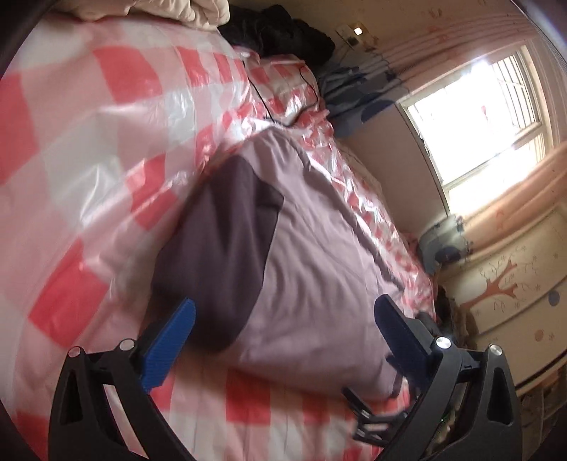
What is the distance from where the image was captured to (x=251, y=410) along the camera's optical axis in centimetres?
17.5

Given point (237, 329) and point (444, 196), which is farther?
point (444, 196)

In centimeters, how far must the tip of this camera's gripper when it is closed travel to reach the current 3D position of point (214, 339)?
8.5

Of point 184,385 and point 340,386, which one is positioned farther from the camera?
point 340,386

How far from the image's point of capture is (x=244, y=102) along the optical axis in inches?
14.97

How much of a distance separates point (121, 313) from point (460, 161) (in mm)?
1769

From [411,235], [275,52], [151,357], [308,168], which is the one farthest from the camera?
[411,235]

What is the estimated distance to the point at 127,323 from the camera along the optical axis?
0.114 m

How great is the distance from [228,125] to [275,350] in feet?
1.124

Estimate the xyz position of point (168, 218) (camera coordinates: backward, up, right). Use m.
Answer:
(-0.180, 0.017, -0.106)

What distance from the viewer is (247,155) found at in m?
0.260

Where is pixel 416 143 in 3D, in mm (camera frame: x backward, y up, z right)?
(-991, 535, 749)

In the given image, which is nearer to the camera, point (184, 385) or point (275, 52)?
point (184, 385)

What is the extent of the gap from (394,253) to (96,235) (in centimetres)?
110.0

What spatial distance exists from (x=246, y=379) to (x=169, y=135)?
0.248m

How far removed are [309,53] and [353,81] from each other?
26.1cm

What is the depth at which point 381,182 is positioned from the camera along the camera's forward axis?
1.180 m

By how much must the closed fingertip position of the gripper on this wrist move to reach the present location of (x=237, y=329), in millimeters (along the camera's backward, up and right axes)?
(-37, -41, -39)

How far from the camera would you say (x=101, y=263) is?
4.18 inches

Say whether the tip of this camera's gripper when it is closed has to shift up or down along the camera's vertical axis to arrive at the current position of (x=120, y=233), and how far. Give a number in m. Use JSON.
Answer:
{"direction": "up", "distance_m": 0.038}

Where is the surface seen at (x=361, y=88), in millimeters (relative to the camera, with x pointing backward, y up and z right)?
(-797, 694, 357)

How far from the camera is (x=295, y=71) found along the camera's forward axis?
59.5cm

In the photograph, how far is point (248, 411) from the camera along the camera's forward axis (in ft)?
0.561

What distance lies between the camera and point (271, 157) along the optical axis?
10.99 inches

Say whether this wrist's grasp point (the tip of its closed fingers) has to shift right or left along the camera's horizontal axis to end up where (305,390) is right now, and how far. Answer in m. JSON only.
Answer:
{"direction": "right", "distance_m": 0.028}

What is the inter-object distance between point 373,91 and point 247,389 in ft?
3.671

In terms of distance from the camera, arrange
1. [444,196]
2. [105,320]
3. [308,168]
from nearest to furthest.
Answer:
[105,320] < [308,168] < [444,196]
